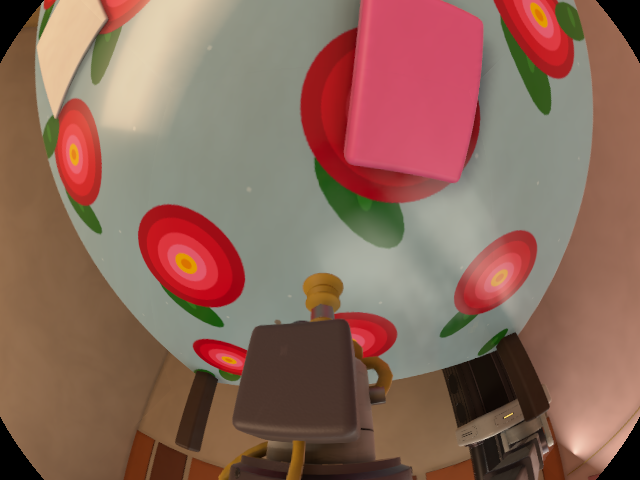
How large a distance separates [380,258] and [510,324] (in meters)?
0.428

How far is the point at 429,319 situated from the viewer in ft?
1.043

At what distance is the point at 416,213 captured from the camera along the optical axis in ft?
0.716

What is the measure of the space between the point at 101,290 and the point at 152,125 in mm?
1742

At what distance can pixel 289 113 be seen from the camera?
169mm

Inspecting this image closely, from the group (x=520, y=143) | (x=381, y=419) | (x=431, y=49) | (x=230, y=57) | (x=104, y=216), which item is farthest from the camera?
(x=381, y=419)

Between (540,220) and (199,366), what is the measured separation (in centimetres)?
79.7

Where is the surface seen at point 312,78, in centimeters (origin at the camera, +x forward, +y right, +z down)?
(15.2, -0.6, -13.7)

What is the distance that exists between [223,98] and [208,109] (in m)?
0.019

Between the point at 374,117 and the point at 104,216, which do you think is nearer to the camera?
the point at 374,117

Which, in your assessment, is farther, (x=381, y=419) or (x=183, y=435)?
(x=381, y=419)

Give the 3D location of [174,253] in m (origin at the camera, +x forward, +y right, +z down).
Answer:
(0.256, -0.199, 0.018)

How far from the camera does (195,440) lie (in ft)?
1.048

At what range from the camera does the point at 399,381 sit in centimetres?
110.9

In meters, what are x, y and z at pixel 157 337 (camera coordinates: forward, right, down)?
(0.404, -0.402, 0.241)

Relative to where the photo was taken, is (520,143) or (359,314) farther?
(359,314)

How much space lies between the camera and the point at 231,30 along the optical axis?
0.399 feet

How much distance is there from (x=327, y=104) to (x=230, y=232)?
16.9 cm

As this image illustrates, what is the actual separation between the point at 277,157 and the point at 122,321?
6.338 feet

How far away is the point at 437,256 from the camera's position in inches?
9.77

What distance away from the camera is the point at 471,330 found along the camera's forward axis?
34.8 centimetres

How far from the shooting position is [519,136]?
0.158 m

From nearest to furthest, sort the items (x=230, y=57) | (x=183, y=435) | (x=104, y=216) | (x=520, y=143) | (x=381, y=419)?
(x=230, y=57) < (x=520, y=143) < (x=104, y=216) < (x=183, y=435) < (x=381, y=419)
